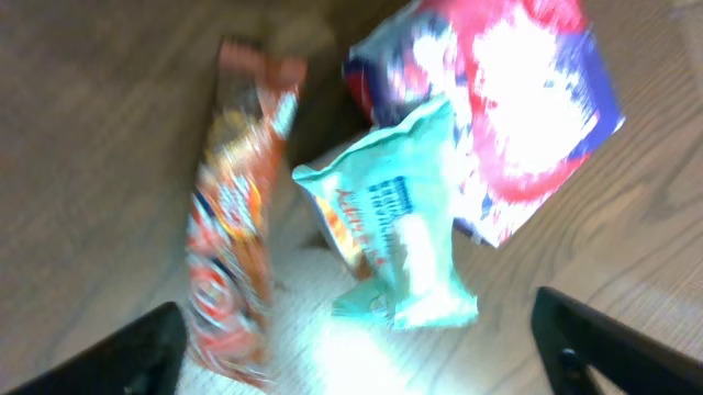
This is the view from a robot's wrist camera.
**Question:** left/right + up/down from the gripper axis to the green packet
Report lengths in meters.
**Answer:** 0.018 to the right and 0.006 up

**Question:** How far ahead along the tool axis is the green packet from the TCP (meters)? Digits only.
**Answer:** 0.082

